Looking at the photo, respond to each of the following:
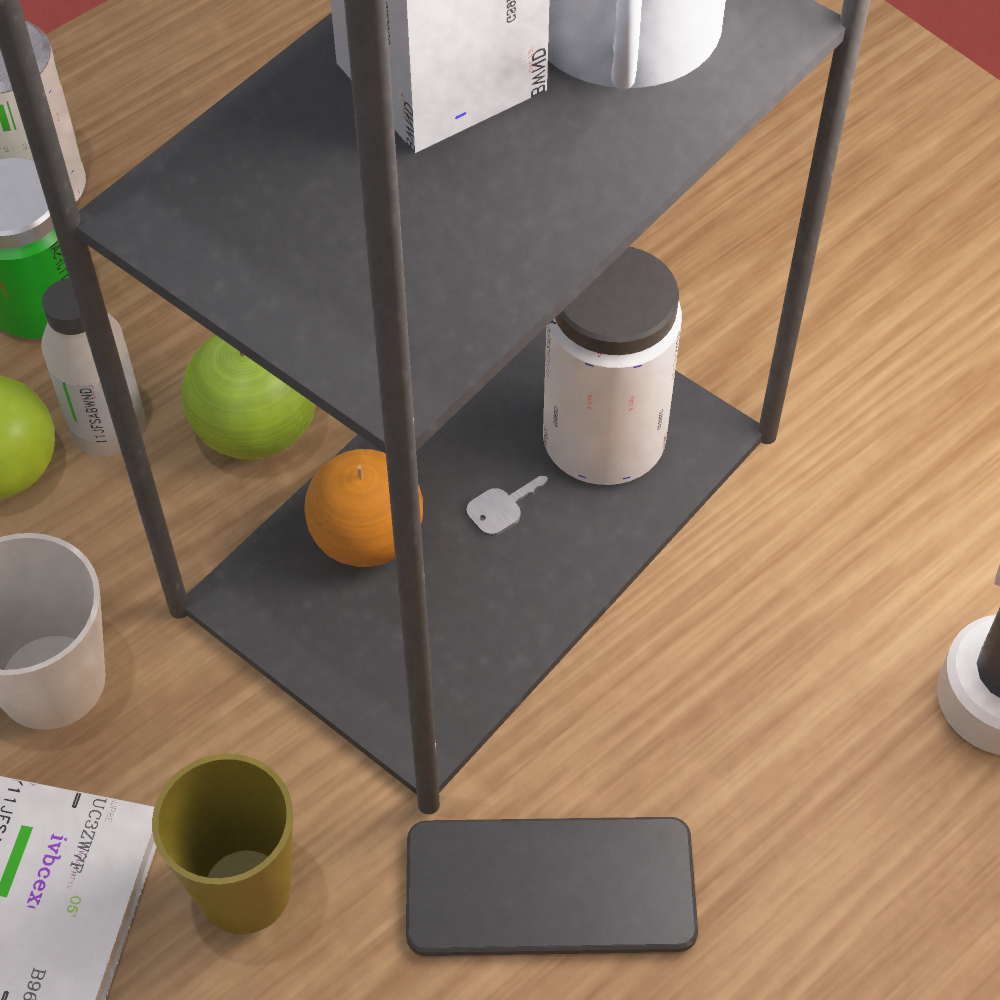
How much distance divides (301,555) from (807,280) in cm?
32.2

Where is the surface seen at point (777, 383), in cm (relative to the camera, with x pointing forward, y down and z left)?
(105.6, -6.7, -15.9)

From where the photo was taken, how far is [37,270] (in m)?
1.09

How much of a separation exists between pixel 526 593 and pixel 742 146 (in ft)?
1.25

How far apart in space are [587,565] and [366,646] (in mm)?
134

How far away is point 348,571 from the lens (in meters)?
1.05

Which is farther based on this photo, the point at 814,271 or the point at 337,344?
the point at 814,271

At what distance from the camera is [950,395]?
1126 mm

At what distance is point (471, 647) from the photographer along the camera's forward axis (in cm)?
102.2

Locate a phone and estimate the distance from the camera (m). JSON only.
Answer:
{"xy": [550, 886], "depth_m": 0.945}

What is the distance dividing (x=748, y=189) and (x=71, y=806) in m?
0.59

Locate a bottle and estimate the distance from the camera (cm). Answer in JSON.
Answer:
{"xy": [82, 374], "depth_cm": 103.5}

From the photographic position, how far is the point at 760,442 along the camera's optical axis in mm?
1106

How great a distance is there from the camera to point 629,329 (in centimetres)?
96.9

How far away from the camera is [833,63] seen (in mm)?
856

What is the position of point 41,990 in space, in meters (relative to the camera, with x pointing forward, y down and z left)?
(0.906, 0.240, 0.225)

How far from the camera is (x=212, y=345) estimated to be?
3.484ft

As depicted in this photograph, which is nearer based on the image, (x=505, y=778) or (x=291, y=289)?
(x=291, y=289)

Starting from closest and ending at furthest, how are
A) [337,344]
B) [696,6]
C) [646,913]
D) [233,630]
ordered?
1. [337,344]
2. [696,6]
3. [646,913]
4. [233,630]
